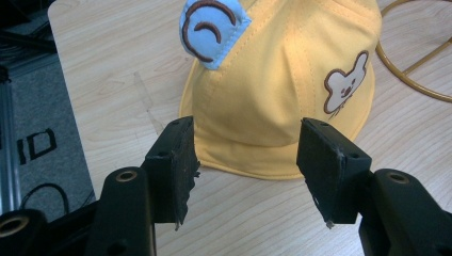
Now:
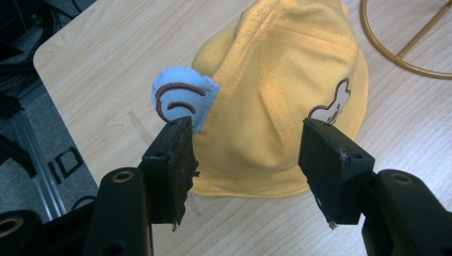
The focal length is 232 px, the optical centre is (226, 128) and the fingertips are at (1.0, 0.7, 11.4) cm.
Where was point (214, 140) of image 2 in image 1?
[230, 80]
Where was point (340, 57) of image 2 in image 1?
[365, 28]
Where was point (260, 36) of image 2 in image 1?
out of view
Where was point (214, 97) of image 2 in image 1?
[243, 30]
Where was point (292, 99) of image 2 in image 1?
[314, 57]
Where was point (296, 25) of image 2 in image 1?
out of view
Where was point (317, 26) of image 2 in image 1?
out of view
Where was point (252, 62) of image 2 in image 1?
[284, 9]
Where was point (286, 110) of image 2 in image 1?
[306, 66]
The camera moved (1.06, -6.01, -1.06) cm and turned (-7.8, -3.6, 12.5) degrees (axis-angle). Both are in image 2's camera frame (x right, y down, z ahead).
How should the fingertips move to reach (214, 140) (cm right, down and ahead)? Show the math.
In image 1: (230, 80)
Lens distortion: small
With the camera's turn undone = (230, 80) rotated by (7.8, 3.6, -12.5) degrees = (231, 45)
Shift in y = 45 - 140 = -95 px
Pixels from centre = 45 - 128 = -83 px
Depth = (focal length · move down - pixels from centre · move ahead) / shift = (232 · (-6.01) - (-83) · (-1.06)) / (-95) = (-1394.32 - 87.98) / (-95) = -1482.3 / (-95) = 15.6 cm
Right of the camera = (x - centre x) · depth / focal length = (214 - 226) · 15.6 / 232 = -0.8 cm
Down from the camera = (y - centre y) · depth / focal length = (140 - 128) · 15.6 / 232 = 0.8 cm
From the fingertips = (right, down, depth) - fingertips = (-0.8, 0.8, 15.6) - (1.0, 0.7, 11.4) = (-1.8, 0.1, 4.2) cm
Between the fingers? no
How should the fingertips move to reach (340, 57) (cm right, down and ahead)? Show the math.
In image 1: (365, 28)
Lens distortion: small
With the camera's turn undone = (365, 28) rotated by (7.8, 3.6, -12.5) degrees = (366, -51)
Shift in y = -51 - 57 = -108 px
Pixels from centre = -51 - 128 = -179 px
Depth = (focal length · move down - pixels from centre · move ahead) / shift = (232 · (-6.01) - (-179) · (-1.06)) / (-108) = (-1394.32 - 189.74) / (-108) = -1584.06 / (-108) = 14.7 cm
Right of the camera = (x - centre x) · depth / focal length = (340 - 226) · 14.7 / 232 = 7.2 cm
Down from the camera = (y - centre y) · depth / focal length = (57 - 128) · 14.7 / 232 = -4.5 cm
From the fingertips = (right, down, depth) - fingertips = (7.2, -4.5, 14.7) - (1.0, 0.7, 11.4) = (6.2, -5.2, 3.3) cm
Between the fingers? no
